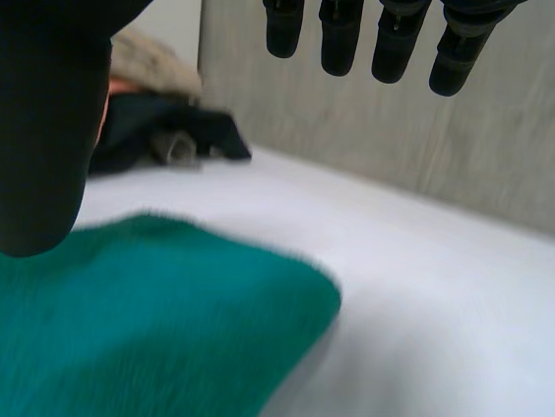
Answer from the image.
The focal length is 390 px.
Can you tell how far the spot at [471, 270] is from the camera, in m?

0.402

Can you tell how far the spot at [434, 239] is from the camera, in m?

0.471

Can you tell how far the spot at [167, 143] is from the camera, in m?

0.562

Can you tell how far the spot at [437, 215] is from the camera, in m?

0.571

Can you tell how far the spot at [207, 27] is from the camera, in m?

0.877

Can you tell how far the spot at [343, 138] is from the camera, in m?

0.720

